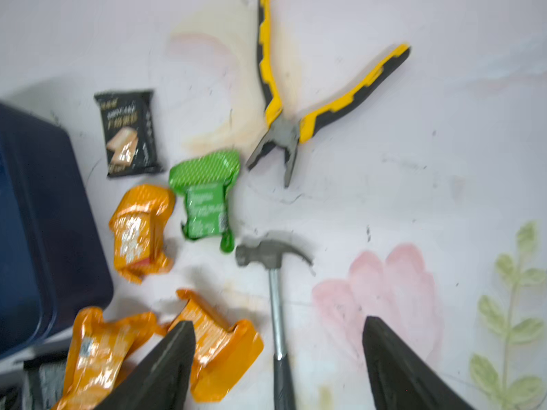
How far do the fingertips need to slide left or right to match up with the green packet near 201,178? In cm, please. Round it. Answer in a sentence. In the left-right direction, the green packet near 201,178 is displaced from the claw by 7 centimeters to the left.
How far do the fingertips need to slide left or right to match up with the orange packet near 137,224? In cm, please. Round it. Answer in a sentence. In the left-right direction, the orange packet near 137,224 is displaced from the claw by 12 centimeters to the left.
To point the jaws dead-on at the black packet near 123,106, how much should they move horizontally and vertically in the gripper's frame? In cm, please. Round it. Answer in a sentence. In gripper coordinates, pointing the fingers straight at the black packet near 123,106 calls for a shift of 15 centimeters to the left and 7 centimeters up.
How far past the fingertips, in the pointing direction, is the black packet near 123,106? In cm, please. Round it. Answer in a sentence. Moving straight along its axis, the tool tip reaches the level of the black packet near 123,106 after 17 centimeters.
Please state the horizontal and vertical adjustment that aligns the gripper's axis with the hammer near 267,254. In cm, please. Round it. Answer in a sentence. In the gripper frame, pointing the fingers straight at the hammer near 267,254 calls for a shift of 1 centimeter to the left and 3 centimeters down.
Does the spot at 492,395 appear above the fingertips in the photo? No.
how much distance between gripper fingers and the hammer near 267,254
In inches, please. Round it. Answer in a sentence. From the fingertips, the distance to the hammer near 267,254 comes to 4 inches.
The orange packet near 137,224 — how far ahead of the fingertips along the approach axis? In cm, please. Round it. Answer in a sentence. Depth-wise, along the approach, the orange packet near 137,224 lies in front of the fingers by 11 centimeters.
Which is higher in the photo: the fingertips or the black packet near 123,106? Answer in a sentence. The black packet near 123,106 is higher in the photo.
